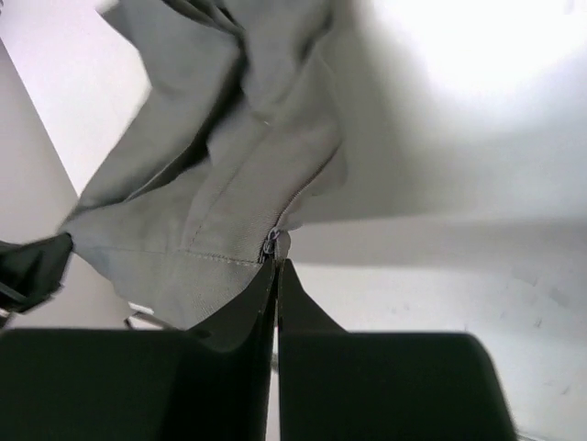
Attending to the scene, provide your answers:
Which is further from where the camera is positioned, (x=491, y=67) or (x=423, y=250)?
(x=423, y=250)

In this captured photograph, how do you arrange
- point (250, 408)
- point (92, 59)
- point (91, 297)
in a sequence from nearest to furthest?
point (250, 408) < point (92, 59) < point (91, 297)

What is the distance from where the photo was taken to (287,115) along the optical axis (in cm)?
27.4

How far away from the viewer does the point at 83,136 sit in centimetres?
65.7

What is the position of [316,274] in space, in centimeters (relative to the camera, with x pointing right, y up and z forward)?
(2.5, -5.1, 38.6)

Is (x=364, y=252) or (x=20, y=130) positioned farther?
(x=20, y=130)

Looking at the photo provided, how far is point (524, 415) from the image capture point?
0.945ft

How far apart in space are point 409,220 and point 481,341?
114 millimetres

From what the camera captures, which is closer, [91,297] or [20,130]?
[20,130]

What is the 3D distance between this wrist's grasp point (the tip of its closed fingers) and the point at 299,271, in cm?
25.5

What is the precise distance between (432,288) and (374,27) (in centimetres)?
20.4

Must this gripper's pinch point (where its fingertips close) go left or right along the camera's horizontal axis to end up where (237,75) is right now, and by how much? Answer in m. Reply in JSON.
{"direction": "left", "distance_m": 0.045}

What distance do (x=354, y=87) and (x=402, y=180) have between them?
8.0cm

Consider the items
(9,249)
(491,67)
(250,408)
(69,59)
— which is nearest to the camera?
(250,408)

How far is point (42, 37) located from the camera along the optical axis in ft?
1.98

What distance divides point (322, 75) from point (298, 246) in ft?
0.58

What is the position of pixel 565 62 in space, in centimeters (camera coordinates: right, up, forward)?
(14.4, 8.7, 18.8)

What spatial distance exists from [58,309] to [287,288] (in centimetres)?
93.9

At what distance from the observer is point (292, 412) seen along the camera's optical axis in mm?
29

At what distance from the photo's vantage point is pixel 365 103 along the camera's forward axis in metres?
0.27

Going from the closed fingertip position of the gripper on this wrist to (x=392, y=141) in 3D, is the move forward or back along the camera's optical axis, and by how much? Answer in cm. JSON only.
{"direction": "forward", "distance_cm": 12.1}

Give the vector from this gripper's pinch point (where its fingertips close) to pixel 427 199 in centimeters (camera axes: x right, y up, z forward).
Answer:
(10.7, 3.6, 12.1)

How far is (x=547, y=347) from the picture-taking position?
25.4cm

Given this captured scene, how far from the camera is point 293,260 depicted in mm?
401

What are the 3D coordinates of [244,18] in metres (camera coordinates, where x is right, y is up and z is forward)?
(-0.040, 0.169, 0.290)

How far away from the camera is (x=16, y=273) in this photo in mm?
389

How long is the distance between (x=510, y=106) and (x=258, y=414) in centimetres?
22.5
